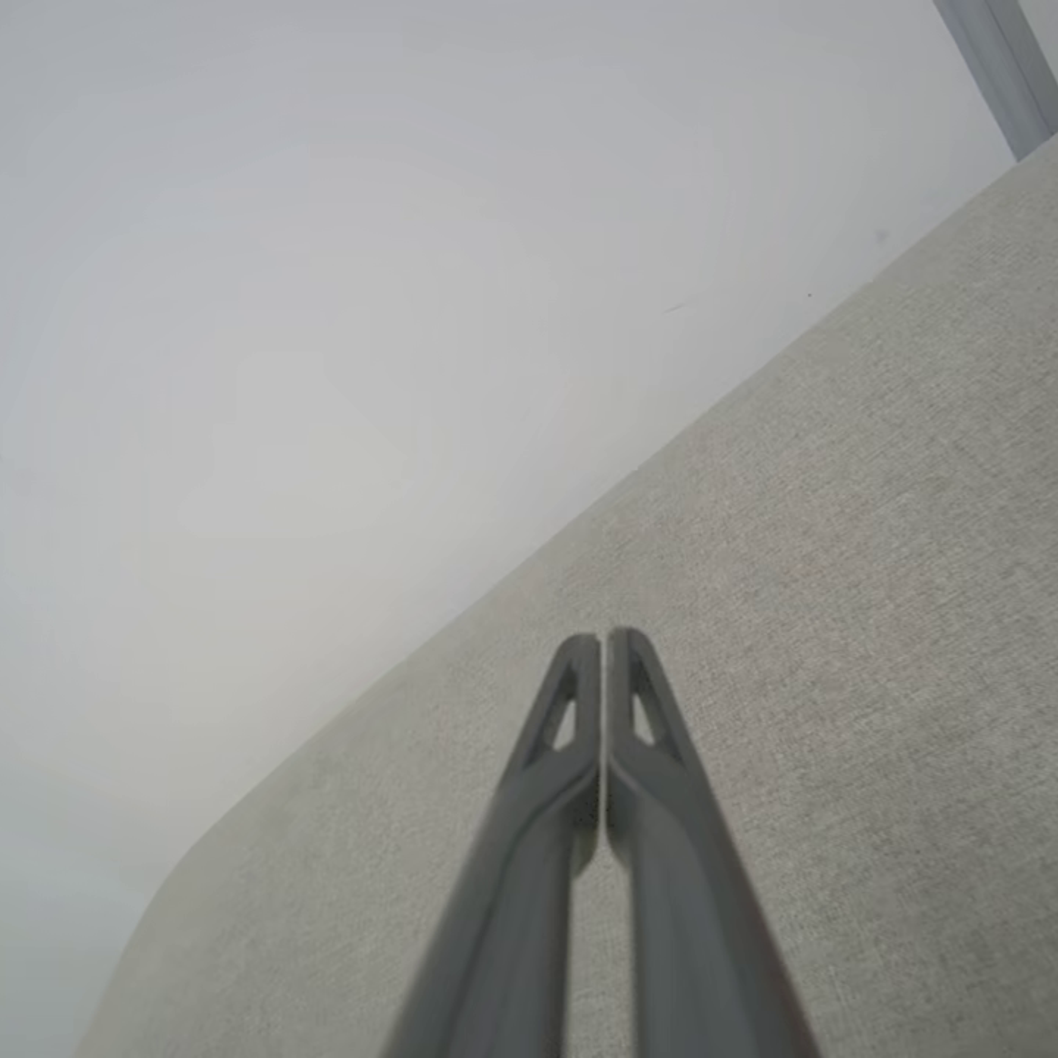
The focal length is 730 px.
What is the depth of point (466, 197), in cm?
53.3
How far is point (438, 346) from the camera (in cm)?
58.2
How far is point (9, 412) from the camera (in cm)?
55.4
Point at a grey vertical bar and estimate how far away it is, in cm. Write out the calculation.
Position in the image: (992, 56)
Opposite edges: (976, 80), (1039, 49)
Size in the image = √((1039 - 976)² + (80 - 49)²) = 70 px
Physical size ≈ 4.8 cm
Depth = focal length · physical size / size in the image = 730 · 4.8 / 70 = 50.1 cm
